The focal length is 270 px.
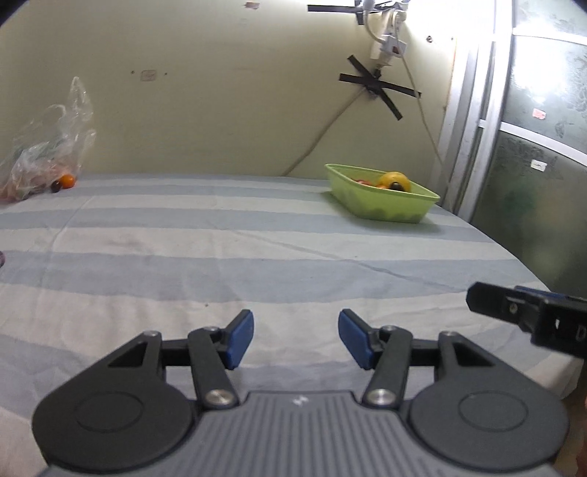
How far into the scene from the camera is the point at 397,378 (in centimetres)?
6.7

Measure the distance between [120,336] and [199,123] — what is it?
0.49 m

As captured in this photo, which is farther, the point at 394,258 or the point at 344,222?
the point at 344,222

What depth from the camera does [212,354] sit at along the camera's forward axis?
0.08m

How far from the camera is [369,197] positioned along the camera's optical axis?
0.39m

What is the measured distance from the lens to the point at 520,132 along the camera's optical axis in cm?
42.6

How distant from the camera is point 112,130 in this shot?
1.483ft

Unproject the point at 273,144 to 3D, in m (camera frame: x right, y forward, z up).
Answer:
(-0.059, 0.582, 0.241)

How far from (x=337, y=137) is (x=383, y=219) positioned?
0.966 ft

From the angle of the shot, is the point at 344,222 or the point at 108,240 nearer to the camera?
the point at 108,240

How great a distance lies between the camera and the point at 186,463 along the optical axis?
0.04 metres

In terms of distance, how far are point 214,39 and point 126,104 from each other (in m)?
0.23

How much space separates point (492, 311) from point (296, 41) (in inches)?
23.88

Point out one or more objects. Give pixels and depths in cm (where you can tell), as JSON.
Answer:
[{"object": "clear plastic bag", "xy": [48, 154]}, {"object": "glass door", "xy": [531, 146]}, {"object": "orange fruit", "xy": [66, 180]}, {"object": "green bowl", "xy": [381, 200], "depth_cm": 38.8}]

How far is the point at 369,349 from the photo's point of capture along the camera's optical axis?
9.5 cm

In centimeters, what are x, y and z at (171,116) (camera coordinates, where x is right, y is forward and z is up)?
(-27.3, 48.5, 28.9)

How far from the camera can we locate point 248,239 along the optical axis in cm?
30.2

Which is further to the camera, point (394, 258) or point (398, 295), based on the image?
point (394, 258)
